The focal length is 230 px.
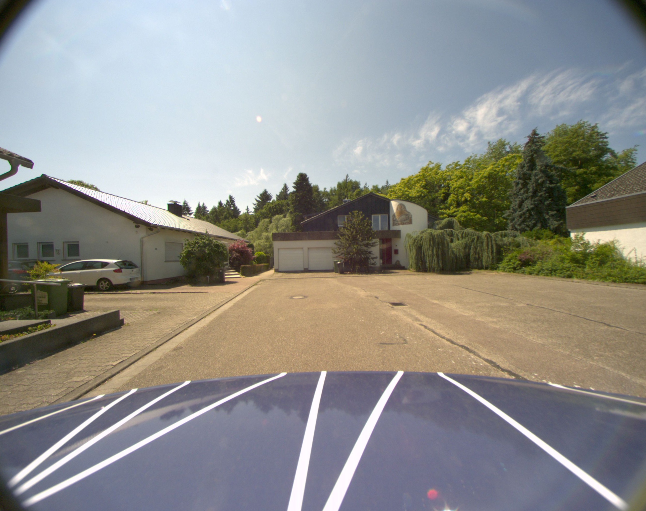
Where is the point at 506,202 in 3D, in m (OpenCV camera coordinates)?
(30.61, -9.28, 38.03)

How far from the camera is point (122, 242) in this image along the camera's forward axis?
13383 millimetres

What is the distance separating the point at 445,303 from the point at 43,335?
9814mm

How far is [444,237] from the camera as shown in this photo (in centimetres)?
1600

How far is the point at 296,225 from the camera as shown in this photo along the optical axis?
44525 mm

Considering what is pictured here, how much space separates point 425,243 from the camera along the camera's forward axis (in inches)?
651

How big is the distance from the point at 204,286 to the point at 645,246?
911 inches

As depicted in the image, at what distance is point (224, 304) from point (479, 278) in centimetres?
1409

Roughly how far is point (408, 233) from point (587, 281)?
11.5m

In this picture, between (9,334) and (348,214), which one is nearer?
(9,334)

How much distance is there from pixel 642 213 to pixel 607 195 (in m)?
3.09

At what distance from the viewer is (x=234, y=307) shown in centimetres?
790

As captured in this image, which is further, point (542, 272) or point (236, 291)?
point (542, 272)

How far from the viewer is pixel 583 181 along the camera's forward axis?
3494 cm

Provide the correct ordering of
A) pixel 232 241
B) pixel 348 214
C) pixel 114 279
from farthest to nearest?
pixel 232 241 > pixel 348 214 > pixel 114 279

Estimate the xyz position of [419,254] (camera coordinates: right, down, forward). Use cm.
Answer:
(725, -30, 1727)

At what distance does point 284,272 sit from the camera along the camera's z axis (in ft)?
68.1

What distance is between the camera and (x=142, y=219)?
13.5m

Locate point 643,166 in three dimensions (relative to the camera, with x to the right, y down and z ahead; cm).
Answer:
(2027, -582, 1442)

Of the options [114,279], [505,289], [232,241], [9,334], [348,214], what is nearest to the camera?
[9,334]

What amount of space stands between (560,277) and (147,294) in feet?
68.8

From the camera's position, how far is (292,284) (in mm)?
14031

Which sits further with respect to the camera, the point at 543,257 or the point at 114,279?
the point at 543,257
